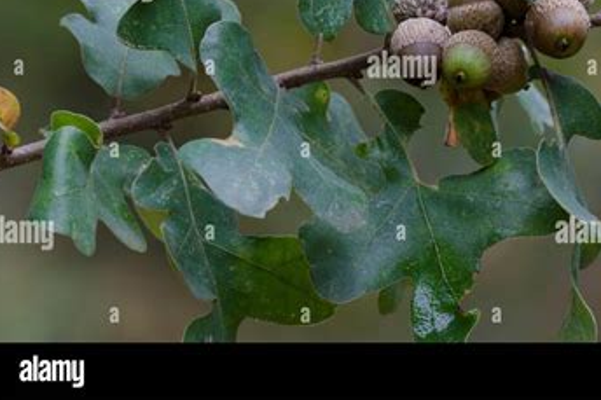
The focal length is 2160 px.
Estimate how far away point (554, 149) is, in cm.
47.5
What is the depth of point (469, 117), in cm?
50.0
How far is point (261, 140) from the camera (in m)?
0.46
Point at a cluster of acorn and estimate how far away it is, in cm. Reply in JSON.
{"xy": [491, 25], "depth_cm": 47.9}
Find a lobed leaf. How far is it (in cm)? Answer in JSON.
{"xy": [425, 227], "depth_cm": 49.1}
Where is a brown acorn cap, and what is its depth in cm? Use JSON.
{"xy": [420, 42], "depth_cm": 48.2}
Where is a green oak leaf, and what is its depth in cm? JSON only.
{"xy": [561, 179], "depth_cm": 47.2}
